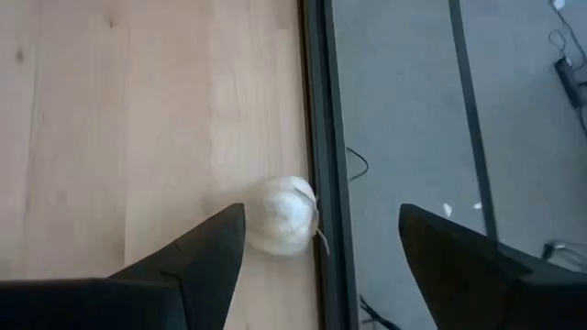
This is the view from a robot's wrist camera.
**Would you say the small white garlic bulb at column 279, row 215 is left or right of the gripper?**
Left.

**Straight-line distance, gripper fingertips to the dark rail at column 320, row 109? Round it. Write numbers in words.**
Ten centimetres.

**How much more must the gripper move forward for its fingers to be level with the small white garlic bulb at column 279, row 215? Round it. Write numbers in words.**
Four centimetres.

